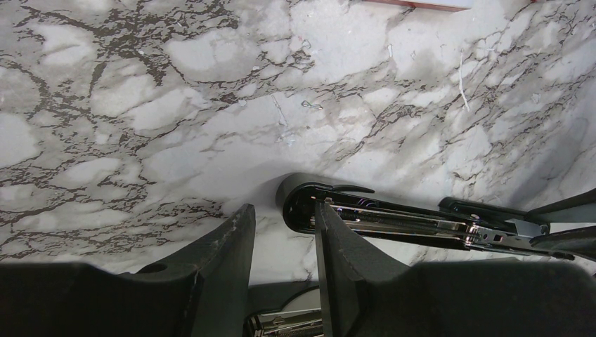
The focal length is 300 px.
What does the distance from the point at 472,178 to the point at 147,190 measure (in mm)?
225

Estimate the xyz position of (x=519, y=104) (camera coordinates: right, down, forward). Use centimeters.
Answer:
(16.8, -5.1, 23.1)

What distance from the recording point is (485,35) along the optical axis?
7.75 inches

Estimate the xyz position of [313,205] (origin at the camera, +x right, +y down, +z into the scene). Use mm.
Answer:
(7, 18, 162)

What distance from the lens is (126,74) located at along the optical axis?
0.13 metres

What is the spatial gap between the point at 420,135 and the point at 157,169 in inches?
6.27

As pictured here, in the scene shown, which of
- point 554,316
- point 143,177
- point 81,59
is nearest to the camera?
point 554,316

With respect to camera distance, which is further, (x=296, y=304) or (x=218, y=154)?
(x=296, y=304)

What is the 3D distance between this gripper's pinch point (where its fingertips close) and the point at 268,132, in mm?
42

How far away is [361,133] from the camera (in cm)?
18.2

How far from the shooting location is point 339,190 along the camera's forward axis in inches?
6.68

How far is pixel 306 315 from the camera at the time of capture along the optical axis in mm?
177

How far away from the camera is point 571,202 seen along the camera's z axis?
223mm

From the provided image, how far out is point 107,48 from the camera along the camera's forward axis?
0.12 meters

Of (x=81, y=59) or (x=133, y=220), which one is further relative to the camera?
(x=133, y=220)

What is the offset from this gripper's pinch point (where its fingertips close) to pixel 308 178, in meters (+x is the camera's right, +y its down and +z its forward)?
(0.011, -0.015, 0.018)

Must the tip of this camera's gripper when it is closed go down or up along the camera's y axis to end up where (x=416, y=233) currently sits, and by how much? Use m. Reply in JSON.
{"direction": "down", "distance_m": 0.020}

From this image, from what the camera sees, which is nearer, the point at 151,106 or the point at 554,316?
the point at 554,316

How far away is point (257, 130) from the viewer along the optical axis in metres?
0.16

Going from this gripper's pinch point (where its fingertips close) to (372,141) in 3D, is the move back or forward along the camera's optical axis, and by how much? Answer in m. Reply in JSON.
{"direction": "forward", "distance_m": 0.038}

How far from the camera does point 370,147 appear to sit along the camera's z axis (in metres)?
0.19

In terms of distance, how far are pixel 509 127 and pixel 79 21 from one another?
27.5 centimetres

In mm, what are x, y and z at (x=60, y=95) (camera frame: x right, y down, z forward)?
(-96, -31, 120)

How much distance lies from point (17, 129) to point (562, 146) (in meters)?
0.38

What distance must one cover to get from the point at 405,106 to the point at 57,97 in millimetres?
176

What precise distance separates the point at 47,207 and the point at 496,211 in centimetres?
28.7

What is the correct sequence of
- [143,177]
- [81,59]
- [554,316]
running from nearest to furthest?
[554,316] → [81,59] → [143,177]
